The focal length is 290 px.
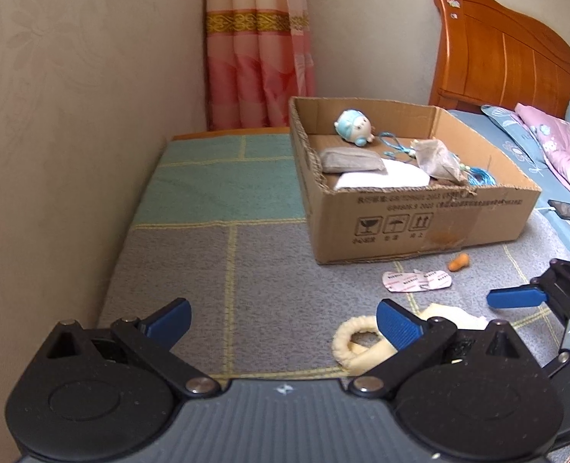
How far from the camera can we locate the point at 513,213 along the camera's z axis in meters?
0.221

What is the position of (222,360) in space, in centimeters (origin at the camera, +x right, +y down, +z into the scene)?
(-4.2, 8.7, 17.7)

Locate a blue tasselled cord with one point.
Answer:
(479, 177)

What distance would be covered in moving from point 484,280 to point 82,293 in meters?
0.363

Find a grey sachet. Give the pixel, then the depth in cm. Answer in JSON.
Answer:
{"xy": [351, 160], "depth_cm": 29.2}

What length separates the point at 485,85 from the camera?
0.909 metres

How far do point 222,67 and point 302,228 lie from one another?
0.625 metres

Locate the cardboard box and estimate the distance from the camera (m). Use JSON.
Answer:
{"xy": [422, 221], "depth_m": 0.215}

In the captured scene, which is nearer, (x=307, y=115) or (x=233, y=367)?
(x=233, y=367)

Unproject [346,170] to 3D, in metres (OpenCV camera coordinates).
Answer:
(0.065, -0.065, 0.295)

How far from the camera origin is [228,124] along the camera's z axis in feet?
2.543

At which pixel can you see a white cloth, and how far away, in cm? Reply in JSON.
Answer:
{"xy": [384, 177], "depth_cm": 28.0}

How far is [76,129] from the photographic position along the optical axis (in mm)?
182

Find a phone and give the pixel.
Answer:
[565, 209]

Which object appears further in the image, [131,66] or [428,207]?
[131,66]

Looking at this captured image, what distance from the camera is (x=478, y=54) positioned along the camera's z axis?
0.833 metres

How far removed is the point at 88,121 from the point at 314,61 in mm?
1061

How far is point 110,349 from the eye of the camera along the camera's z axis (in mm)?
76

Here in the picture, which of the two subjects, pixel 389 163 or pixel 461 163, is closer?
pixel 389 163

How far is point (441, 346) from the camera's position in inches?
2.77

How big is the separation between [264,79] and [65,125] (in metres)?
0.653

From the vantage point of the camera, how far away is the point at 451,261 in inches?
9.21

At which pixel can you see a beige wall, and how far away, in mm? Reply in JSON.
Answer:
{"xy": [77, 130], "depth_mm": 184}
